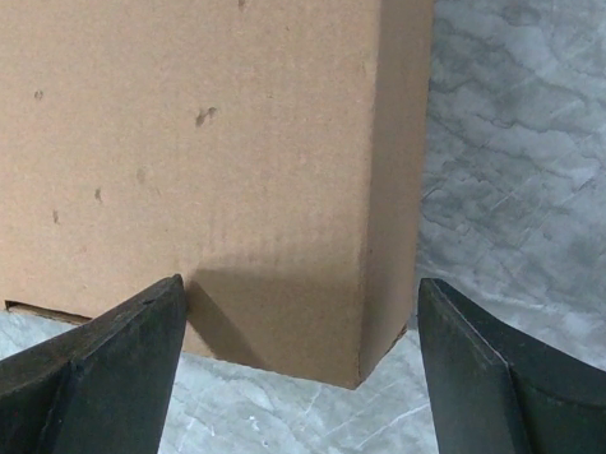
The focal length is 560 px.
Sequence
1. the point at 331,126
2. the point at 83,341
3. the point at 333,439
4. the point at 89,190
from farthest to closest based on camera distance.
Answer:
1. the point at 333,439
2. the point at 89,190
3. the point at 331,126
4. the point at 83,341

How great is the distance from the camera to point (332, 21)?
4.96 inches

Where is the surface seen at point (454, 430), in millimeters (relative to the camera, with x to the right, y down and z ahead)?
(29, 39, 106)

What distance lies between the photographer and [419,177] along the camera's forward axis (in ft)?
0.58

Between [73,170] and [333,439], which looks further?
[333,439]

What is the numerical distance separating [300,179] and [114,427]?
0.221ft

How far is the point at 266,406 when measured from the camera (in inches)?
8.77

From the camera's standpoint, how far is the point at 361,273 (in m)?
0.13

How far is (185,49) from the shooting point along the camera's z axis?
0.14 m

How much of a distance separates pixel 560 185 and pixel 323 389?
11.2 cm

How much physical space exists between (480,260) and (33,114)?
0.473 feet

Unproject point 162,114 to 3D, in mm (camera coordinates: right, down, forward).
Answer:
(-37, -30, 146)

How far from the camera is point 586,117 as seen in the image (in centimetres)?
16.2

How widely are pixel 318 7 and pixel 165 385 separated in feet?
0.31

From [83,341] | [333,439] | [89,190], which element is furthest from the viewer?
[333,439]

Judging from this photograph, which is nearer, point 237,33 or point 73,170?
point 237,33

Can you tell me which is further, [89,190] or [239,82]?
[89,190]

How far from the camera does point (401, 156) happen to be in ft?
0.50

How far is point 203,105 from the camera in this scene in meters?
0.14

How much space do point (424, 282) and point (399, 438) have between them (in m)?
0.09

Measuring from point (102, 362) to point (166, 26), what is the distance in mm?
90

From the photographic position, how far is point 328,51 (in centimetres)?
12.7

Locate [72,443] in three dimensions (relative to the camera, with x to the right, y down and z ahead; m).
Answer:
(-0.034, 0.032, 0.083)
